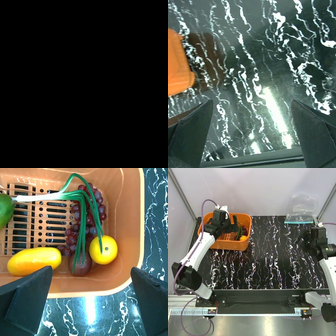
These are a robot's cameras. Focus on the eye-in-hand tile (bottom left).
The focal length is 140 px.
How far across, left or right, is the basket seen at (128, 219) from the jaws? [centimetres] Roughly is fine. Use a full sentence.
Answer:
Relative to the jaws, the side-to-side position of the basket seen at (128, 219) is 7cm to the right.
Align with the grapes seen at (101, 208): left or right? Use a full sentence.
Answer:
With respect to the fingers, the grapes seen at (101, 208) is located on the right.
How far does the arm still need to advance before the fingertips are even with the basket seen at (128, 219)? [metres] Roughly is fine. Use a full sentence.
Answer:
The basket seen at (128, 219) lies ahead of the gripper tips, along the gripper axis, by 0.15m.
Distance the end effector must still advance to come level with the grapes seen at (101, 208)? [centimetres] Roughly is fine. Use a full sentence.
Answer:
For the fingertips to be even with the grapes seen at (101, 208), the arm must advance 21cm.
